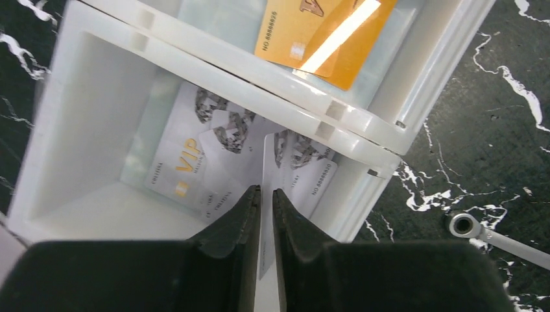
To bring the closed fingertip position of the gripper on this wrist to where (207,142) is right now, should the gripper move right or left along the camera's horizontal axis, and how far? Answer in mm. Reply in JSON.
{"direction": "left", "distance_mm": 42}

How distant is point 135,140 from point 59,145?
0.069m

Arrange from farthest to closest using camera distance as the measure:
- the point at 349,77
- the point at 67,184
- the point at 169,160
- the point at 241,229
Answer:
the point at 169,160, the point at 349,77, the point at 67,184, the point at 241,229

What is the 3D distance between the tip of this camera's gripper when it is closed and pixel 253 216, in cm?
4.0

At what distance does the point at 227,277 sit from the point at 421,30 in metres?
0.174

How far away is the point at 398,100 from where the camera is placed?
0.496 feet

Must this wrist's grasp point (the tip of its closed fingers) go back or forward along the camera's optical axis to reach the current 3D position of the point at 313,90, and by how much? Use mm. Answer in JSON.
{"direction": "back", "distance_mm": 32}

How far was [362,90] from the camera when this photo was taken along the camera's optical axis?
0.620 feet

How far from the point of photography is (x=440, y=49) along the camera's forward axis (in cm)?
14.3

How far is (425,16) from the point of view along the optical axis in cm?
16.6

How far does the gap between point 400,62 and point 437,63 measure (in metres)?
0.027

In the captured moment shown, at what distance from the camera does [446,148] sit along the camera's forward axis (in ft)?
0.640

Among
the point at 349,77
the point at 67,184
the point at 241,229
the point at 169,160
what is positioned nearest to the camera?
the point at 241,229

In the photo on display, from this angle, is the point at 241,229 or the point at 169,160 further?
the point at 169,160

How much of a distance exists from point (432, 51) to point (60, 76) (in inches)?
7.16

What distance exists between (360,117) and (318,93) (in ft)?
0.068

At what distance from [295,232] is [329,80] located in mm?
130

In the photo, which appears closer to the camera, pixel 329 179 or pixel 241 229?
pixel 241 229

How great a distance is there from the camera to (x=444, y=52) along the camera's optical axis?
145mm

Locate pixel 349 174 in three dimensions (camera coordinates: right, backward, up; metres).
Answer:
(0.048, -0.167, -0.009)

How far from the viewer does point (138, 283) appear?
0.030m

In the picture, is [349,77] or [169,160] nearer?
[349,77]

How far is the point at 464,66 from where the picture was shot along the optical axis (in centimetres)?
18.4

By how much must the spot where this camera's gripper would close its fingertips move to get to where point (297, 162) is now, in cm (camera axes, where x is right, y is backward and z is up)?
(2.1, -4.7, 1.5)

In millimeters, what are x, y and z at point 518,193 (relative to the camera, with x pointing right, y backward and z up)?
(178, -197, -25)

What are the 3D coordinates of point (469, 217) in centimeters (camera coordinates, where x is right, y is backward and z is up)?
(14.0, -19.5, -4.1)

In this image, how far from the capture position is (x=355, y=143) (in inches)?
4.78
